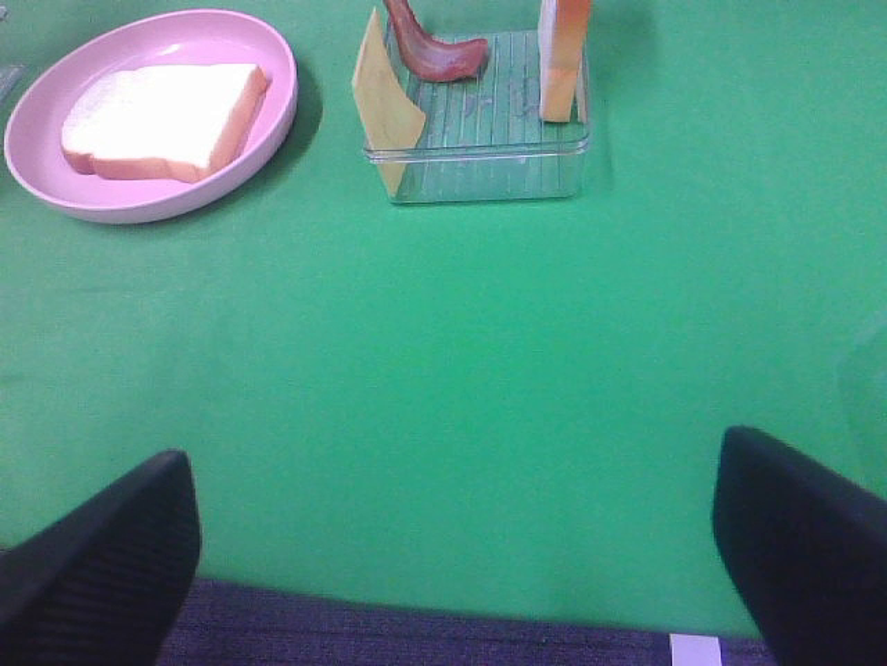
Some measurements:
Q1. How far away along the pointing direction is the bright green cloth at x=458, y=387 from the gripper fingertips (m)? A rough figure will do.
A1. Estimated 0.23 m.

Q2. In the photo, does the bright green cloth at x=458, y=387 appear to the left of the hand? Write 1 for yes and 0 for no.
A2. 0

